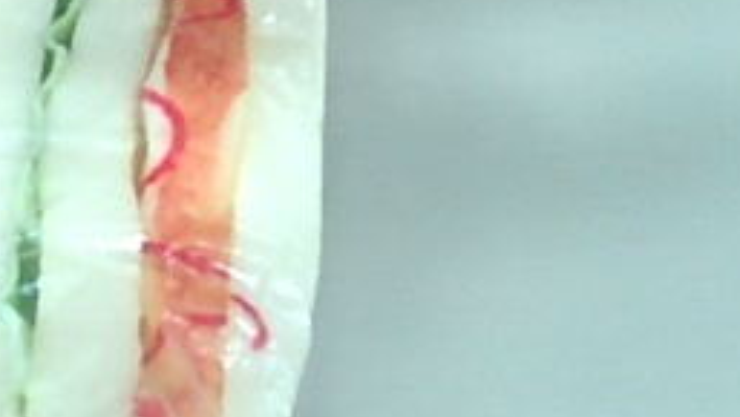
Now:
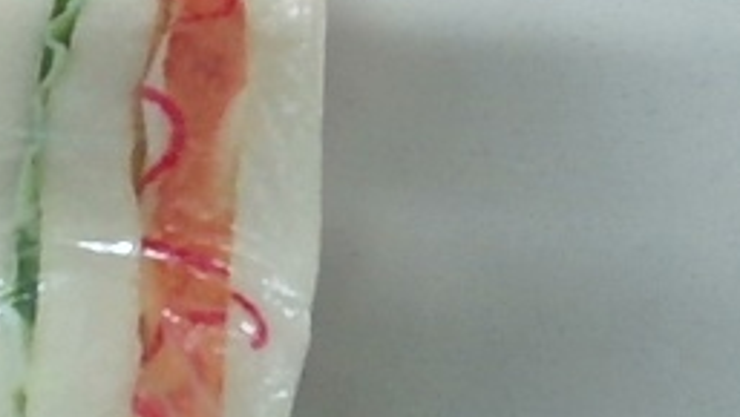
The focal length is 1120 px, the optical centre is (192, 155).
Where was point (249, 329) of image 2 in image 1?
moved
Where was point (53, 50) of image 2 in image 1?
moved
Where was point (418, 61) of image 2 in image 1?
out of view
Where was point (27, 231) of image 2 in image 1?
moved
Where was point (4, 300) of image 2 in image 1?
moved
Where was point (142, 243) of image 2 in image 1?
moved
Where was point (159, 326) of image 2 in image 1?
moved
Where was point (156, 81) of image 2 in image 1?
moved
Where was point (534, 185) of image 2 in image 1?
out of view
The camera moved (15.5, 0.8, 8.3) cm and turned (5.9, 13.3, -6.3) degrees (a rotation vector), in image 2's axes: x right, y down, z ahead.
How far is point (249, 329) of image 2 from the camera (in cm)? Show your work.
Same point in image 1: it moved, so can't triangulate
Depth ≈ 12.9 cm
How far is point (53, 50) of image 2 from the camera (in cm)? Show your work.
Same point in image 1: it moved, so can't triangulate
Depth ≈ 14.4 cm
